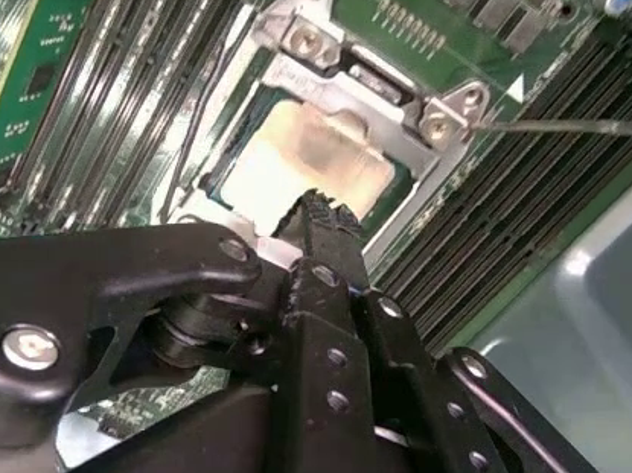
Prompt: what is the distance from camera to the point at [565, 29] minus the distance to the point at [241, 371]
(Unit: cm)
Response: Around 6.7 centimeters, I think.

Prompt: Depth comparison between the silver cpu cover at [312, 163] and the point at [462, 461]: which is farther?
Response: That would be the silver cpu cover at [312, 163].

Prompt: In this image, which is closer: the point at [200, 266] or the point at [236, 81]?
Response: The point at [200, 266] is in front.

Prompt: Work out how far the silver cpu cover at [312, 163] is from the point at [236, 81]. (Unit: cm)
Response: My estimate is 3.3 centimeters.

